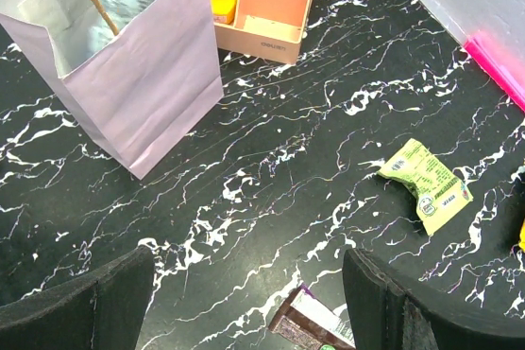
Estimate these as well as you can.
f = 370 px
the mauve bag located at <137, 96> lateral offset from jaws - left by 10.3 centimetres
the packet located at <441, 194> left/right of gripper - right
the mauve bag offset from the jaw tips along pointing direction - 20.2 centimetres
